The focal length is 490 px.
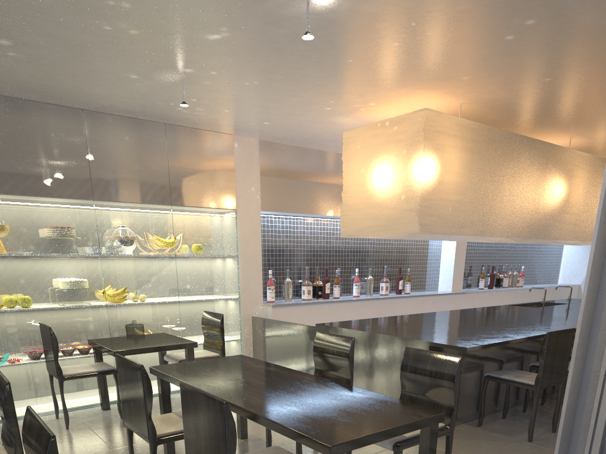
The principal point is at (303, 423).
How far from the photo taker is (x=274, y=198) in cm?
258

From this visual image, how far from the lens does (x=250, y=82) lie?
165cm

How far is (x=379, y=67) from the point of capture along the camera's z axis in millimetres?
1523

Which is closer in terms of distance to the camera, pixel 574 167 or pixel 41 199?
pixel 41 199

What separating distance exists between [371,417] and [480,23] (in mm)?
1061

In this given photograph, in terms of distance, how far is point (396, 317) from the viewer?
2522 millimetres

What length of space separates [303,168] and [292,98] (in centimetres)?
84

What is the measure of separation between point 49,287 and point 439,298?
2534 mm

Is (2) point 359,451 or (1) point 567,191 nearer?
(2) point 359,451

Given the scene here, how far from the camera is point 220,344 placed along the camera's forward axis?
7.63 ft

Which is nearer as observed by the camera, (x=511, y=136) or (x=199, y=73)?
(x=199, y=73)

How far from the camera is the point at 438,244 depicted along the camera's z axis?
3.66m

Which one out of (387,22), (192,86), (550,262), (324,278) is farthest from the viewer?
(550,262)

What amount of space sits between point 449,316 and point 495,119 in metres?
0.88

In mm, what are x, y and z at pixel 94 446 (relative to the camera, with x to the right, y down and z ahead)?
(-769, 89, 1796)

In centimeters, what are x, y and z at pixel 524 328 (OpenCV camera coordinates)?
(96, -41, 211)

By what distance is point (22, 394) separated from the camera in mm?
2075

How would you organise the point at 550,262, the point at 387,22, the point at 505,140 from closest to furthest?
the point at 387,22 → the point at 505,140 → the point at 550,262

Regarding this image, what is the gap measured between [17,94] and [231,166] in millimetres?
921

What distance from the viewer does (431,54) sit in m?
1.43

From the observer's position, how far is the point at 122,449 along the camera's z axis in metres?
1.77

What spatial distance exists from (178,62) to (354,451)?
1.36 m

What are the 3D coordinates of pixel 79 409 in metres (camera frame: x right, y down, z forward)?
(-1.03, -0.06, 2.24)
